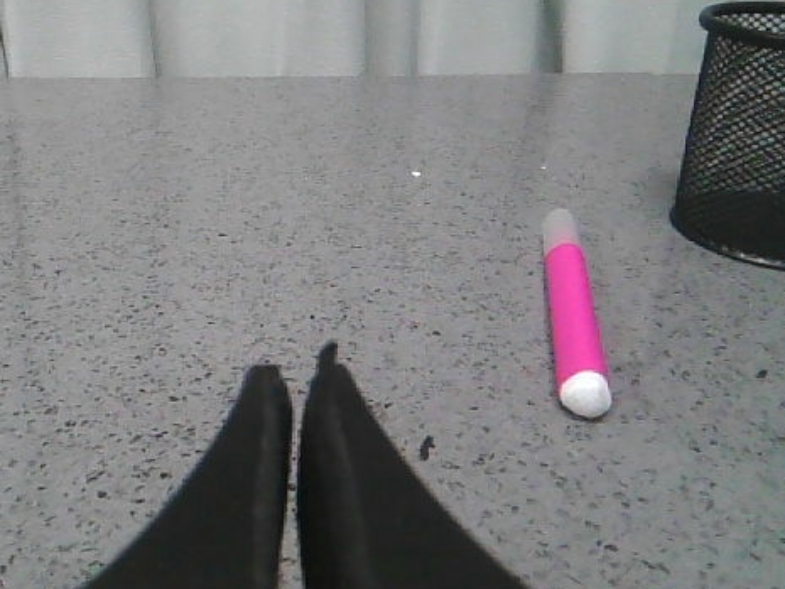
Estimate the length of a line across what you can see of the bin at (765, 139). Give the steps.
Physical span ≈ 12.2 cm
Opposite edges: (753, 2), (753, 264)
Span in the image = 264 − 2 = 262 px
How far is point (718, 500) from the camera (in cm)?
22.6
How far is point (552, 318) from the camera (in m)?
0.300
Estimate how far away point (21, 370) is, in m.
0.278
